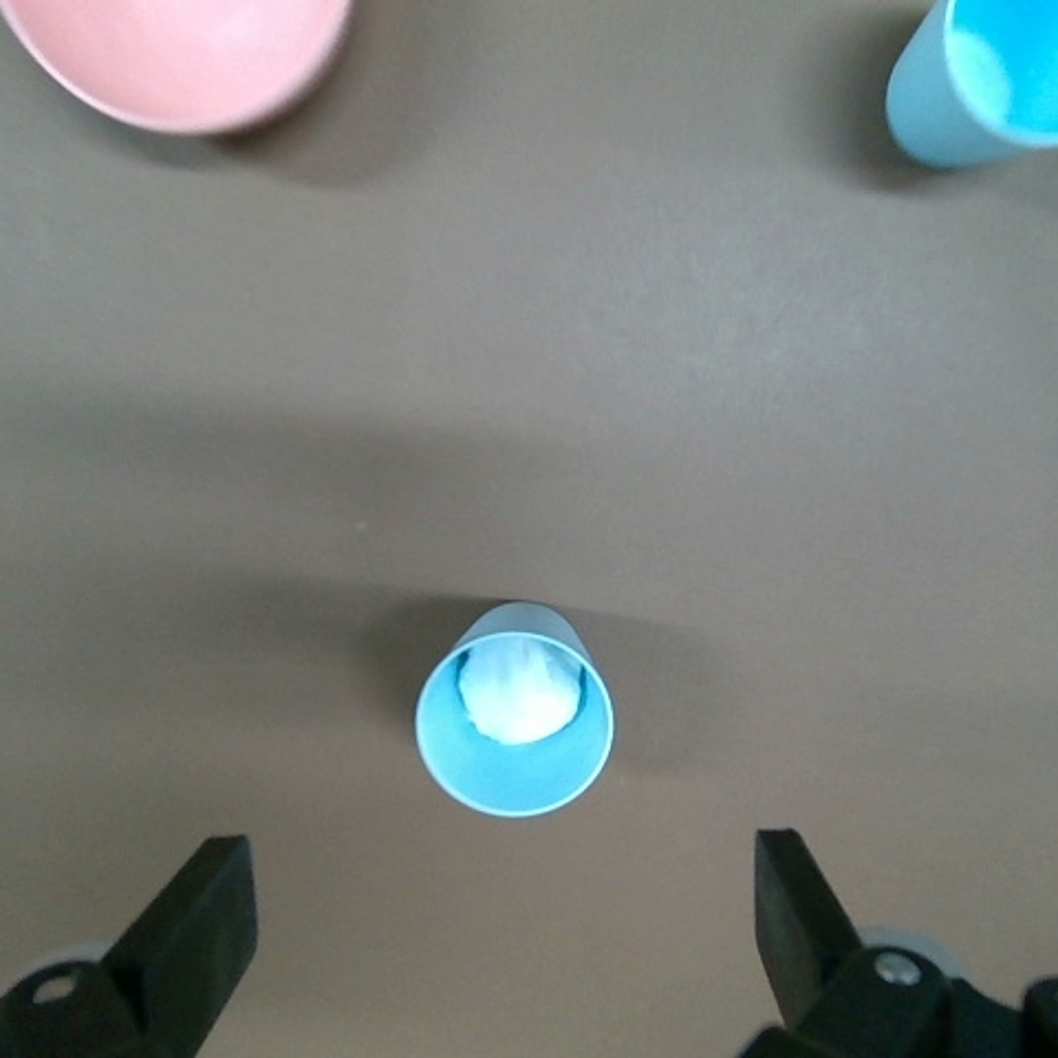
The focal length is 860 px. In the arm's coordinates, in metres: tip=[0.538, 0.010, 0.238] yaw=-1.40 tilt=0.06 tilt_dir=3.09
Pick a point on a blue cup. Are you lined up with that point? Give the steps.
Blue cup: pixel (995, 78)
Spot straight below the gripper: (541, 570)
Error right in the picture ~ 0.194 m
Error up in the picture ~ 0.209 m
Picture right, in the arm's axes = (cos(yaw), sin(yaw)) = (cos(-1.40), sin(-1.40)) = (0.170, -0.985)
Picture up, in the arm's axes = (-sin(yaw), cos(yaw)) = (0.985, 0.170)
Move = error right * picture right + error up * picture up = 0.194 * (0.170, -0.985) + 0.209 * (0.985, 0.170) = (0.239, -0.156) m
Goal = tip + move = (0.538, 0.010) + (0.239, -0.156) = (0.777, -0.146) m
Length of the move = sqrt(0.239**2 + (-0.156)**2) = 0.285 m
Lined up (within 0.02 m)? 0.285 >= 0.02, so no
